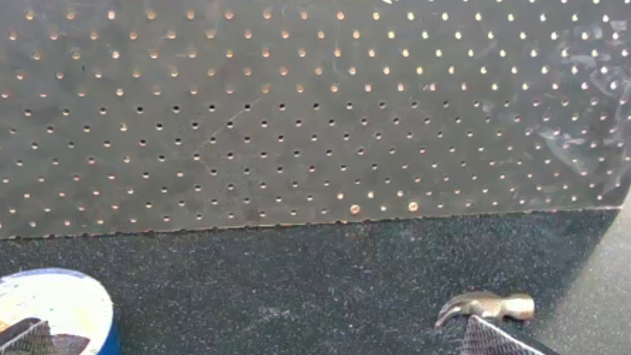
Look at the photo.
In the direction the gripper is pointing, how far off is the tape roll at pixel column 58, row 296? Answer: 13.0 cm
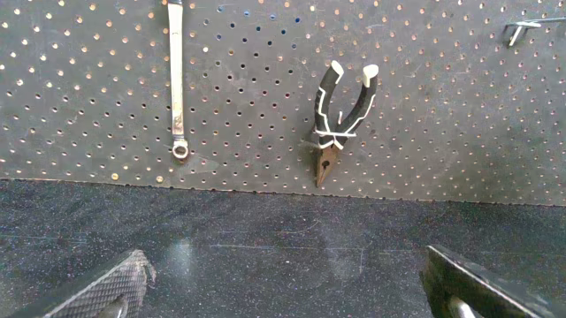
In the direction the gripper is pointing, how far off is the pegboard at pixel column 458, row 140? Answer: 28.5 cm
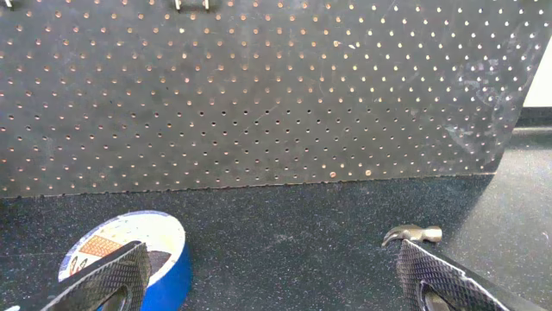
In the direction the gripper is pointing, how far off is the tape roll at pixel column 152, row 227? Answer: 13.0 cm
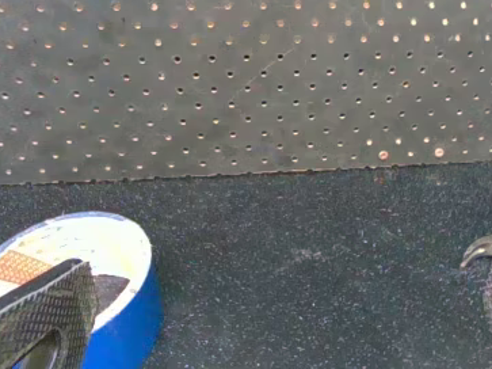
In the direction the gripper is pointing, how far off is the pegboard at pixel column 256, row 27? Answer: 25.2 cm
